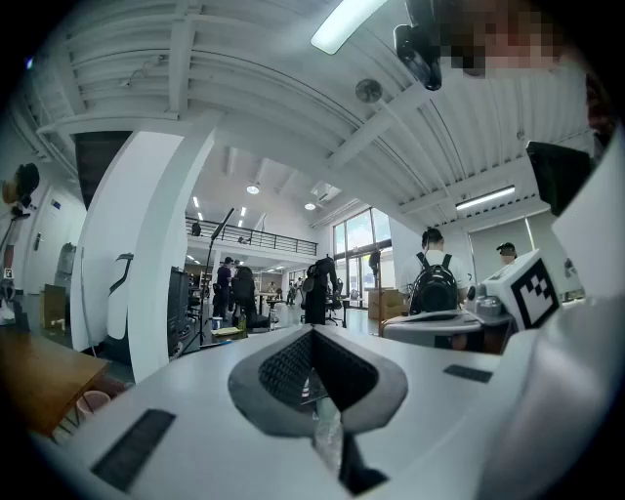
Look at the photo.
sensor-to-spot at (x=425, y=139) distance = 4.4 ft
sensor-to-spot at (x=261, y=238) distance = 23.3 ft
sensor-to-spot at (x=251, y=220) distance = 24.1 ft
